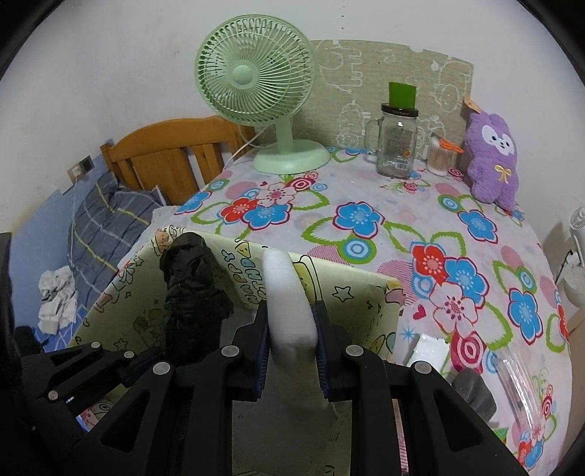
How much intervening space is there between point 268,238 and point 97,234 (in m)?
0.859

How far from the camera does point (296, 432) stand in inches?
5.27

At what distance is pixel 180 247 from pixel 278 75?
300mm

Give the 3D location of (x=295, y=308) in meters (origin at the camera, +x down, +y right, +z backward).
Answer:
(0.026, 0.002, -0.101)

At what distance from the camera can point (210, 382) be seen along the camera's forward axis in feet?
0.201

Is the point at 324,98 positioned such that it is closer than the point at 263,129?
Yes

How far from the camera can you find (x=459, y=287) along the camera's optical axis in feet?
0.691

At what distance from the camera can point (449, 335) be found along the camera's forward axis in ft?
0.573

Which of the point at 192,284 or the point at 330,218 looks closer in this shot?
the point at 192,284

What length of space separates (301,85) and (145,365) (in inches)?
15.54

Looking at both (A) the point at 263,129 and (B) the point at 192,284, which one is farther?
(A) the point at 263,129

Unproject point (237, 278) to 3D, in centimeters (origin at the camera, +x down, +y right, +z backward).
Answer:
(2.1, -4.2, -17.4)

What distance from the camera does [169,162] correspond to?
734mm

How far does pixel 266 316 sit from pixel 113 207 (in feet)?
3.481

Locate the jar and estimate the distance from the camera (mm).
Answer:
[396,143], 345 mm

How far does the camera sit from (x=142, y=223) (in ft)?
2.351

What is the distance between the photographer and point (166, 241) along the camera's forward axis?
180 mm

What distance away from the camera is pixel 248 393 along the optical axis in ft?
0.214

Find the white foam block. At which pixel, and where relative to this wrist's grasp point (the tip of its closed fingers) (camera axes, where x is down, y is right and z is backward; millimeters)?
[287,297], offset (-15, -3, 24)
